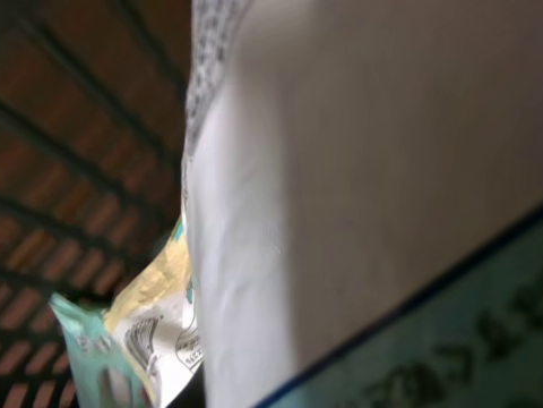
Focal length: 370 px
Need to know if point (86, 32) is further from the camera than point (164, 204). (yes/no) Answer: No.
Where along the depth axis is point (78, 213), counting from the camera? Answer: 0.225m.
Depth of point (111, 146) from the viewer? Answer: 0.213m.
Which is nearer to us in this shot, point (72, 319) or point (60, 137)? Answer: Point (60, 137).
